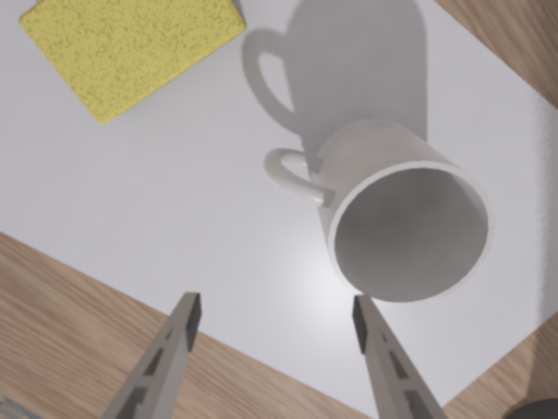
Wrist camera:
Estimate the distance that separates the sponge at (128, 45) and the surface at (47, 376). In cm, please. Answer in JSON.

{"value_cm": 29.8}

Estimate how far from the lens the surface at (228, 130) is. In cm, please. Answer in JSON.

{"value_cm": 25.8}

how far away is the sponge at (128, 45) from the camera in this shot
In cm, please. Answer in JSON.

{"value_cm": 20.7}

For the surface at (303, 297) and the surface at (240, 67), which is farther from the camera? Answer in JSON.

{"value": "surface at (303, 297)"}

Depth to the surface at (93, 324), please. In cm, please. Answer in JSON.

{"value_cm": 32.3}

